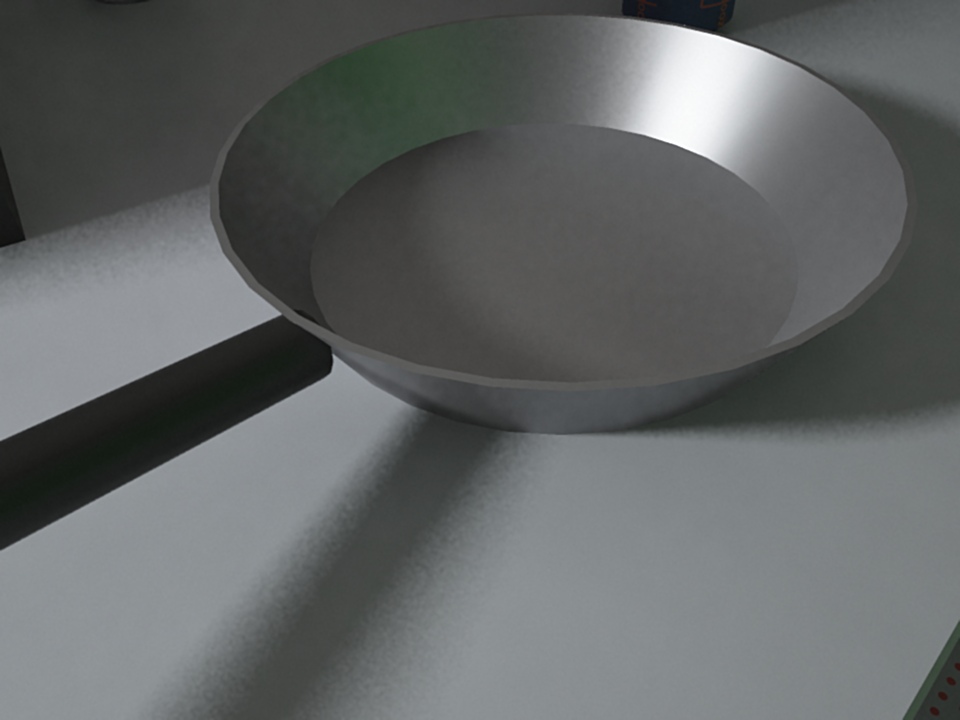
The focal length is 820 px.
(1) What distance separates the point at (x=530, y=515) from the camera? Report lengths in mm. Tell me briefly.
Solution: I'd estimate 234 millimeters.
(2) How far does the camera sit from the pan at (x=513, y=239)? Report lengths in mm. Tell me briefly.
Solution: Approximately 322 millimeters.
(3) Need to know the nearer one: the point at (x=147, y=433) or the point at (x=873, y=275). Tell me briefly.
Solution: The closer one is the point at (x=147, y=433).
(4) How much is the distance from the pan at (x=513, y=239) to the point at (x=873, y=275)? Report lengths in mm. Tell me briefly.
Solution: Somewhere around 133 millimeters.
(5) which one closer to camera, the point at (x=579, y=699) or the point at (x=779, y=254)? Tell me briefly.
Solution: That's the point at (x=579, y=699).
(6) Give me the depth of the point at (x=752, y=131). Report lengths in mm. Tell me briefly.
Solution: Estimated at 345 millimeters.
